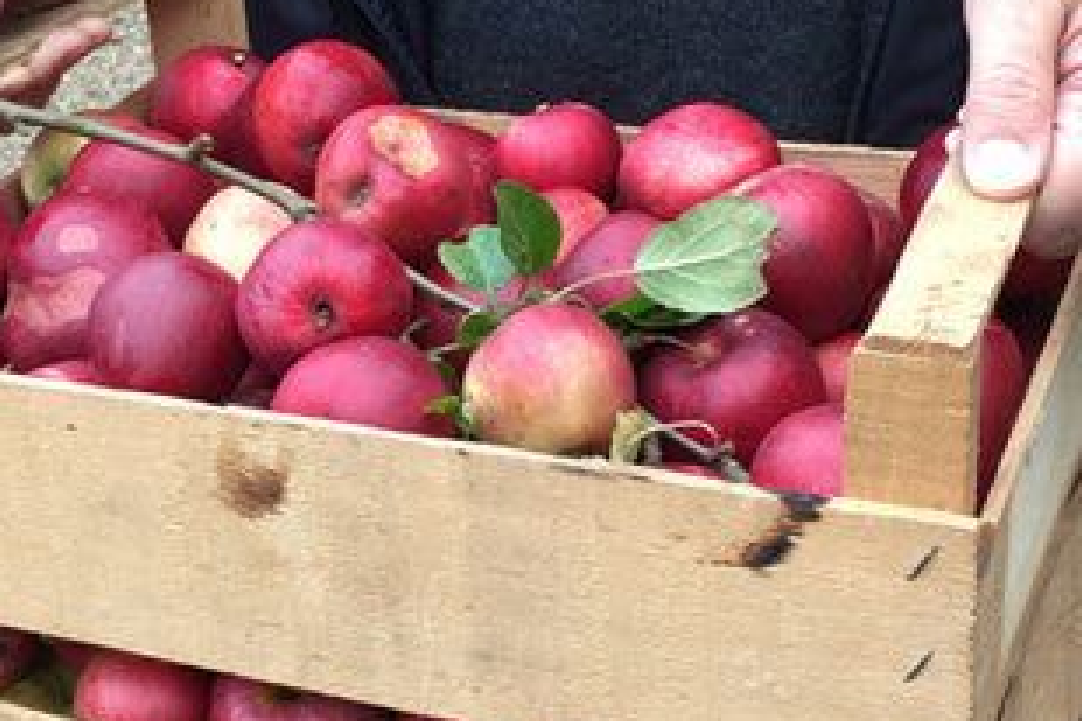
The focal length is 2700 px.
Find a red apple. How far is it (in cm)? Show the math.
Location: (730, 379)
Edges: (642, 397), (817, 362)
Size in pixels = √((817 - 642)² + (397 - 362)²) = 178 px
Physical size ≈ 6.8 cm
Depth = focal length × physical size / size in pixels = 2700 × 6.8 / 178 = 103.1 cm
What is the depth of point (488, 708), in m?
0.96
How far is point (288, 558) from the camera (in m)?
0.98
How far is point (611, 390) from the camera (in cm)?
100.4
